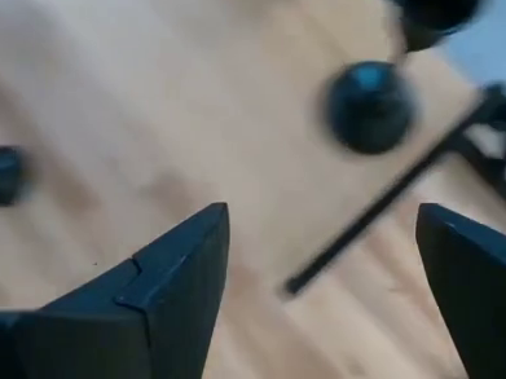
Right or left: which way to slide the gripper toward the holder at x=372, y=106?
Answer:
right
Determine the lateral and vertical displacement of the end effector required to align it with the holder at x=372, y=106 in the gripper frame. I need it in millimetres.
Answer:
46 to the right, then 21 down
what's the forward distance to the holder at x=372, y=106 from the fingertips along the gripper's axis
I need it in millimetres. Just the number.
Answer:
195
